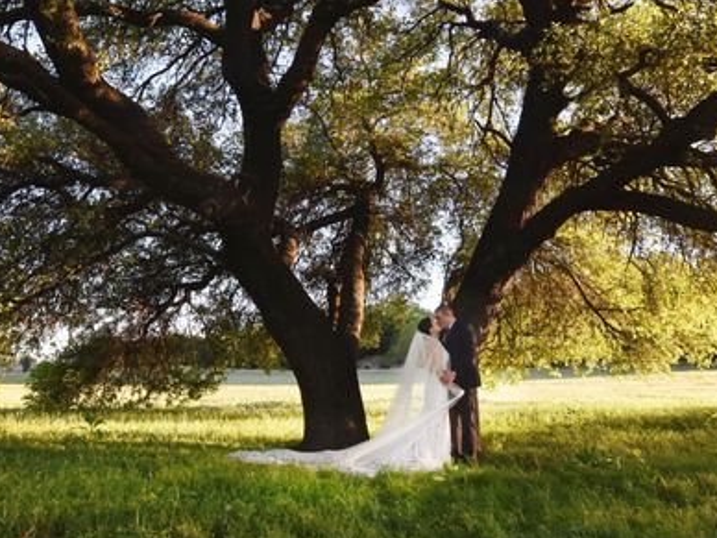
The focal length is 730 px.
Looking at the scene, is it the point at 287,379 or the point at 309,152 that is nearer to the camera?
the point at 309,152

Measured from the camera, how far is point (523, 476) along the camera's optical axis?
9.78 metres

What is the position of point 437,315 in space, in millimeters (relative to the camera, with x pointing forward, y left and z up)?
(12701, -1366, -782)

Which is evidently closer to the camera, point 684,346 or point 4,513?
point 4,513

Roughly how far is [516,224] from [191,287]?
6480 mm

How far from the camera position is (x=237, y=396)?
3899cm

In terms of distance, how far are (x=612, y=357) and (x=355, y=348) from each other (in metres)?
7.52

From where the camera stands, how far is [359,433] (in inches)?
497

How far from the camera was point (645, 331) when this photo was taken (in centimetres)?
1650

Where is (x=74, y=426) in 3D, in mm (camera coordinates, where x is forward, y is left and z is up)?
(17774, 6703, -3673)

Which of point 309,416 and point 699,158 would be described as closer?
point 699,158

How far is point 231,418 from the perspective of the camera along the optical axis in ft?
71.8

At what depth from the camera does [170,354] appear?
14899mm

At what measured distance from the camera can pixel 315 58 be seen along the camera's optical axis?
37.9 ft

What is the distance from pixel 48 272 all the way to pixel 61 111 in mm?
3829

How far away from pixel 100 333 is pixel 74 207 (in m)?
2.89

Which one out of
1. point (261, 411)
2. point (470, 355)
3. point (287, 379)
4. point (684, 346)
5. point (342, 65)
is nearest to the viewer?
point (470, 355)

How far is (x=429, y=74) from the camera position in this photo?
13909 millimetres

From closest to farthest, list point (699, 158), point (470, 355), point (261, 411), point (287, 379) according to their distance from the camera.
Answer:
point (699, 158) → point (470, 355) → point (261, 411) → point (287, 379)

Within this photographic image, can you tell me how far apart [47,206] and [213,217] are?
4.06 meters

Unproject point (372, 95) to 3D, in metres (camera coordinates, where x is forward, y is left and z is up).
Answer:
(13.61, -0.26, 3.31)

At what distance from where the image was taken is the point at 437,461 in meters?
11.9

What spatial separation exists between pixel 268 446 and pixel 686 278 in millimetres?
10214
